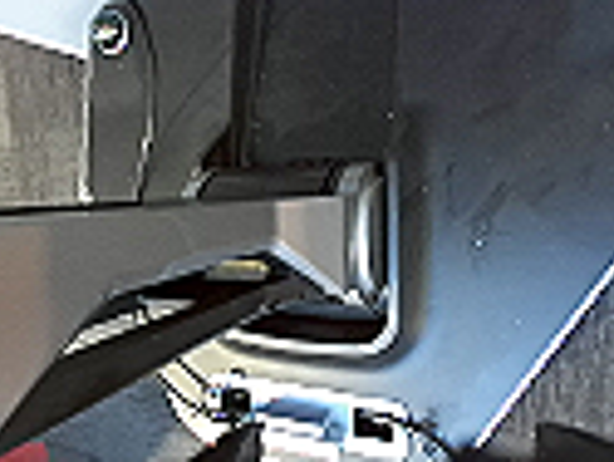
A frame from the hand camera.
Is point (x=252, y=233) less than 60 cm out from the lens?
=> yes
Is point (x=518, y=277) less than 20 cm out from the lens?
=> no
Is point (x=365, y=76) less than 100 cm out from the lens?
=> yes
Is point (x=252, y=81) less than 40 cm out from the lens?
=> no
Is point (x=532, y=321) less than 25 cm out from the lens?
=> no
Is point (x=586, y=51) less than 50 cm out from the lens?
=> yes
